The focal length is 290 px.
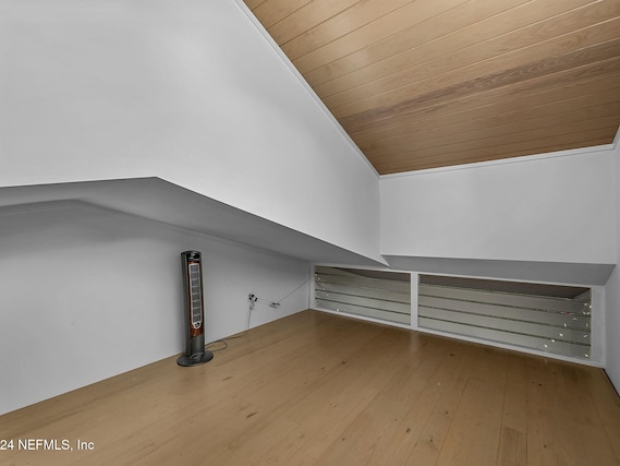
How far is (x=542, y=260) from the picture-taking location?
2.20m

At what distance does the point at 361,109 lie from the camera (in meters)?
2.25

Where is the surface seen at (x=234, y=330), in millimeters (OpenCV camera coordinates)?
(-799, 1042, 3141)

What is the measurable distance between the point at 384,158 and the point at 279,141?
122 cm

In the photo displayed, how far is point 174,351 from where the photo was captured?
8.76 ft

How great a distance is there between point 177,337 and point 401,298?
92.9 inches

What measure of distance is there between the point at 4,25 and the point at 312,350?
8.84ft

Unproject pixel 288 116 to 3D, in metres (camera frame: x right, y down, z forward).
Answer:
(-0.15, -0.83, 2.08)

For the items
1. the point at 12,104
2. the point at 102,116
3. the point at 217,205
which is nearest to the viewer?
the point at 12,104

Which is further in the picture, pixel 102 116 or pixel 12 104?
pixel 102 116

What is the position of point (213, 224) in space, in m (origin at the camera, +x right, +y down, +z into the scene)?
(-0.79, -0.07, 2.41)

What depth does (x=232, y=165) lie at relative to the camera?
176 centimetres

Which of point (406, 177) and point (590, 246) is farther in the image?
point (406, 177)

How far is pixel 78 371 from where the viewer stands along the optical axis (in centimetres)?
214

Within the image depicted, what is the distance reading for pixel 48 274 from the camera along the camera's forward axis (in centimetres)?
203

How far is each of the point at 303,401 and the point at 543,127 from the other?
2.49 meters

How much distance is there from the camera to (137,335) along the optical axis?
2432mm

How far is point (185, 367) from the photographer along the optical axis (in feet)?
8.01

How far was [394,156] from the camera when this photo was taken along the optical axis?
2700mm

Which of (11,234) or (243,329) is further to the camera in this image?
(243,329)

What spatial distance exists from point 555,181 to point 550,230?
0.38 metres

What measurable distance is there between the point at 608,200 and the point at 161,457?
10.5 ft

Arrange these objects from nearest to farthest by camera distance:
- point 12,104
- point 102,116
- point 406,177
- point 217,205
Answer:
point 12,104 → point 102,116 → point 217,205 → point 406,177
